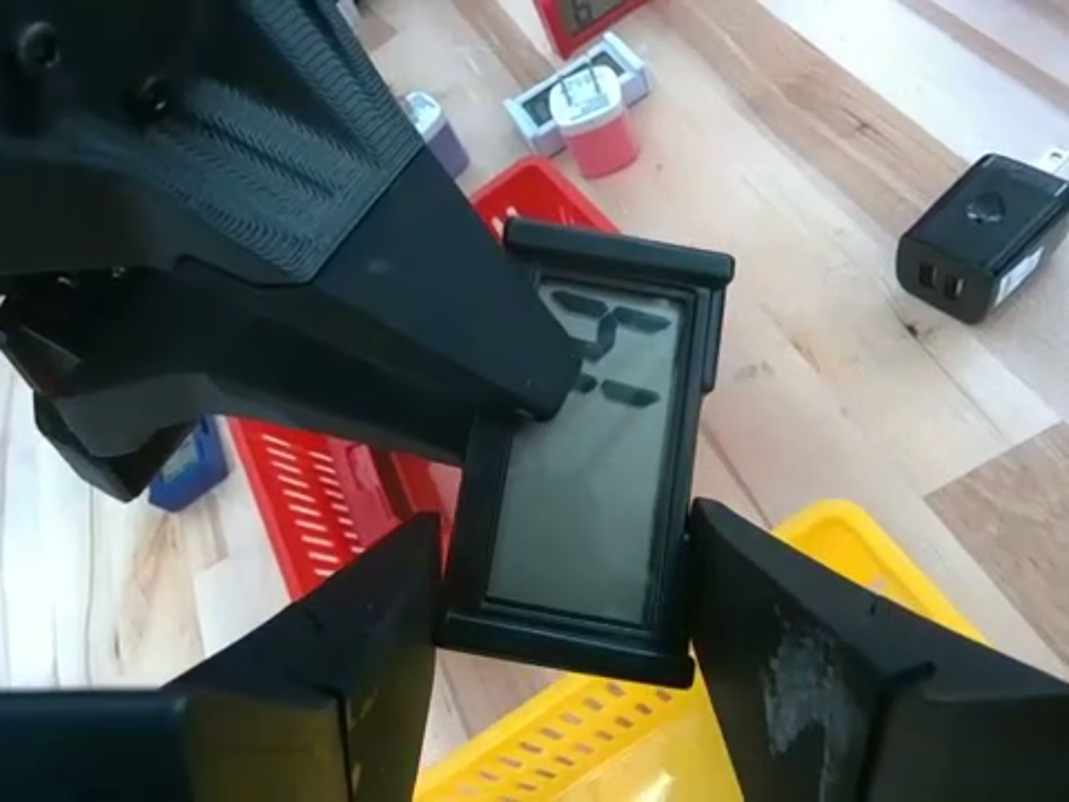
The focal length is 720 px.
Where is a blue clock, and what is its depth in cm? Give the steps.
Position in the image: (197, 468)
Endpoints: (164, 508), (219, 441)
Apparent size = sqrt((219 - 164)**2 + (508 - 441)**2) = 87 px
Physical size ~ 4.0 cm
Distance = focal length * physical size / apparent size = 720 * 4.0 / 87 = 33.1 cm
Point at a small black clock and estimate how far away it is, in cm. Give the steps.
Position in the image: (569, 587)
Endpoints: (562, 666), (631, 240)
Apparent size = sqrt((631 - 562)**2 + (666 - 240)**2) = 432 px
Physical size ~ 6.0 cm
Distance = focal length * physical size / apparent size = 720 * 6.0 / 432 = 10.0 cm
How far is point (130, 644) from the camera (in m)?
0.318
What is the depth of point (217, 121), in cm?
8.8
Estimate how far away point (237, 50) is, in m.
0.090
